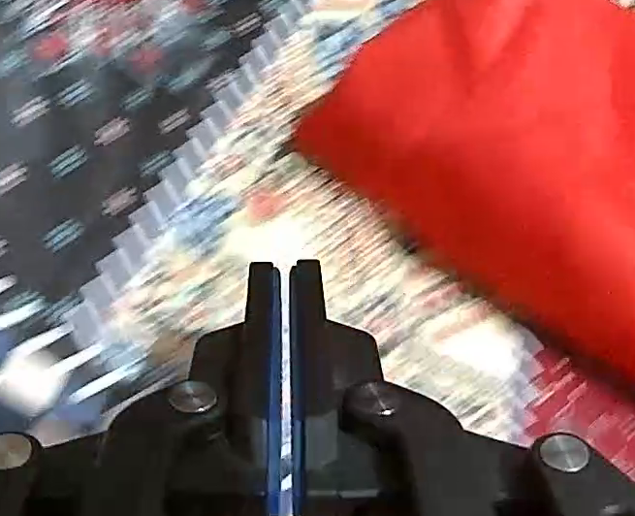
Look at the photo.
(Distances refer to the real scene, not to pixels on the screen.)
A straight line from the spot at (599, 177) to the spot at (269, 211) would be 121 millimeters long.
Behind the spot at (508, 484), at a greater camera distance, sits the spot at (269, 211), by 120 millimeters.
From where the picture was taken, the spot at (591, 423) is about 210 millimeters away.
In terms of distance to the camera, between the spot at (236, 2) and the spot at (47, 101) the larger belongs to the spot at (236, 2).
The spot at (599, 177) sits 202 millimeters from the camera.
